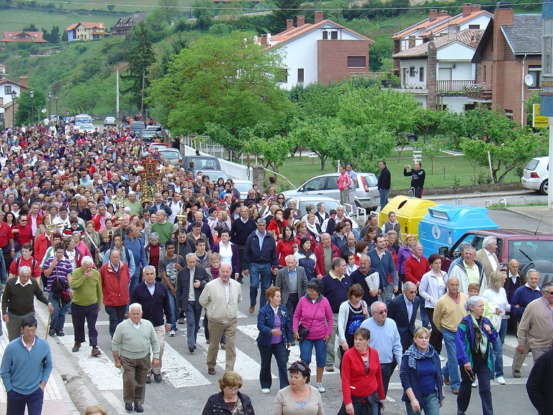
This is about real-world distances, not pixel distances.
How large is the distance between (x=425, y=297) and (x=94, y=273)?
198 inches

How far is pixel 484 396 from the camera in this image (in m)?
9.31

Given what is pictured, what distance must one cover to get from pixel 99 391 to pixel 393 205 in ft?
36.9

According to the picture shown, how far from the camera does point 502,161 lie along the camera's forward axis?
33625mm

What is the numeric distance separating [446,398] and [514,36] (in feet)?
157

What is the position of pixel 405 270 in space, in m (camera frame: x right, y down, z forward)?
(2.18, 1.06, 13.69)

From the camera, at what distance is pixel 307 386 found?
7414 millimetres

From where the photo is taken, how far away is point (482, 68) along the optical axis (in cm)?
5900

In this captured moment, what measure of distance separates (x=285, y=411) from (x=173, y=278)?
673 cm

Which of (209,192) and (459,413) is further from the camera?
(209,192)

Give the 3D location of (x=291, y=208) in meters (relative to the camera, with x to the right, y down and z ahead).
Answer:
(0.33, 0.02, 17.56)

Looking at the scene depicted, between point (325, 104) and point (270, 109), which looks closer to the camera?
point (270, 109)

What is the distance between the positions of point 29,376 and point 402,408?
14.7 ft

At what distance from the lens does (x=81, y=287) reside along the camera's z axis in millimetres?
12438

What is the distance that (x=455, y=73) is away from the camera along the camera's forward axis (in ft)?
229

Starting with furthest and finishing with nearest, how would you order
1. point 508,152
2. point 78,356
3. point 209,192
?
1. point 508,152
2. point 209,192
3. point 78,356

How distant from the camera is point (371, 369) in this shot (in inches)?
332

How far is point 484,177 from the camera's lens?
33.8 meters

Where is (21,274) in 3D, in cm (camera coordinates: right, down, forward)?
(-362, 95, 1156)

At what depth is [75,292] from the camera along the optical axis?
1249cm

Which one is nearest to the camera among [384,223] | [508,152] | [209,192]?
[384,223]

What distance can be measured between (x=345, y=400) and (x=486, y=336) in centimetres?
214
